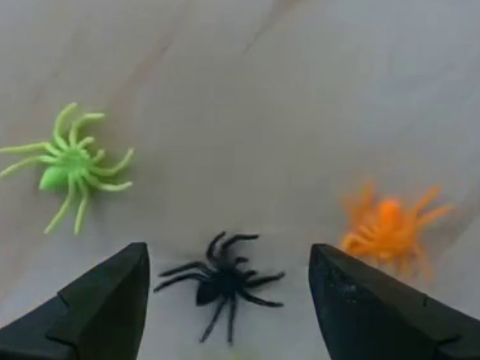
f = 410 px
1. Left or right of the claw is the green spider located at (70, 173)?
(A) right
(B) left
B
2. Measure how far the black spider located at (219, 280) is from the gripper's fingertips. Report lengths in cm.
1.0 centimeters.
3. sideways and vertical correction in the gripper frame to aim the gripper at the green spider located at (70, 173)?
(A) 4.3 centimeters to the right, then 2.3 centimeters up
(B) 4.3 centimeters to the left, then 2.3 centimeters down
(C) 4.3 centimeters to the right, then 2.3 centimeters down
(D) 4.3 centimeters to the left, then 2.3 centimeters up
D
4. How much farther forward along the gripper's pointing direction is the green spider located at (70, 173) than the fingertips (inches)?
0.3 inches.
